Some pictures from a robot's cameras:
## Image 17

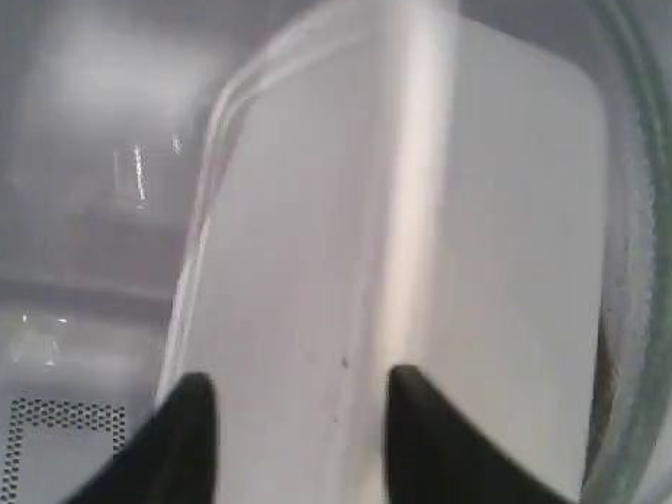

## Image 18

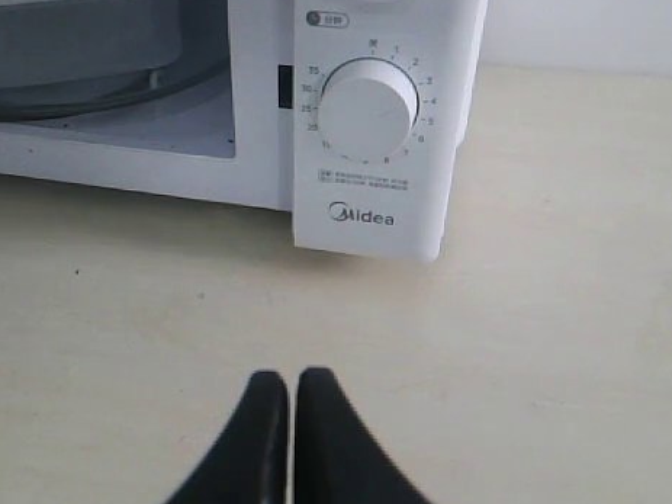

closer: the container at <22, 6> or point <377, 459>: point <377, 459>
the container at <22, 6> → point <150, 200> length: 140 millimetres
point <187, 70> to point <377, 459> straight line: 442 millimetres
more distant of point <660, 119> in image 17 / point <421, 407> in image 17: point <660, 119> in image 17
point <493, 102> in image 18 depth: 604 millimetres
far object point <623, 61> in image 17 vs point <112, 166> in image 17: point <112, 166> in image 17
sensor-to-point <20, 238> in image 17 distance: 369 millimetres
